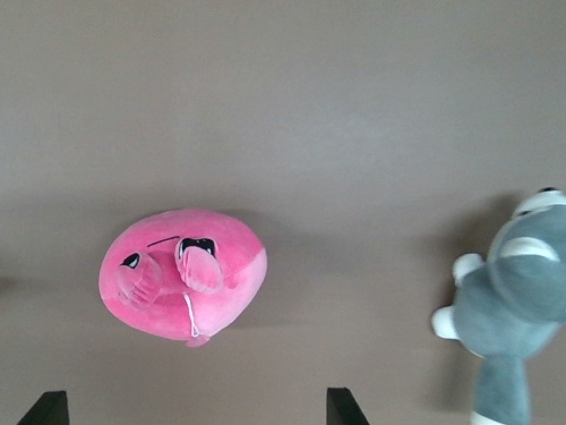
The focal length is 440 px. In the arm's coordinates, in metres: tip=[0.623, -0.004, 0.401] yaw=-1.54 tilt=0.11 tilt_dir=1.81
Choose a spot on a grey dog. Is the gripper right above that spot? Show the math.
Grey dog: at (519, 316)
Going straight down, the gripper lands at: (242, 257)
Error right in the image ≈ 0.284 m
Error up in the image ≈ -0.064 m
Image right, in the arm's axes = (cos(yaw), sin(yaw)) = (cos(-1.54), sin(-1.54)) = (0.031, -1.000)
Image up, in the arm's axes = (-sin(yaw), cos(yaw)) = (1.000, 0.031)
Move = error right · image right + error up · image up = 0.284 · (0.031, -1.000) + (-0.064) · (1.000, 0.031) = (-0.055, -0.286) m
Goal = tip + move = (0.623, -0.004) + (-0.055, -0.286) = (0.568, -0.290) m
Length of the move = √((-0.055)² + (-0.286)²) = 0.291 m
Lined up (within 0.02 m)? 0.291 ≥ 0.02, so no
